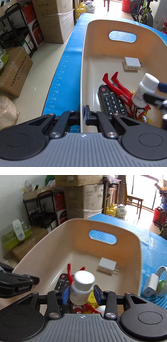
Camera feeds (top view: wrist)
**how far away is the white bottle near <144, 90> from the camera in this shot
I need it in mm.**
I'd estimate 134 millimetres.

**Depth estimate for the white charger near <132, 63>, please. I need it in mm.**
Depth: 242 millimetres.

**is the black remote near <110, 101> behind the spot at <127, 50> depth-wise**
no

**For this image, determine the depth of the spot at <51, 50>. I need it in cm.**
Depth: 93.2 centimetres.

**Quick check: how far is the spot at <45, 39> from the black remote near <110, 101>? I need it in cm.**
roughly 105.4 centimetres

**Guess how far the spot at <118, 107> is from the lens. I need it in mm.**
Close to 190 millimetres.

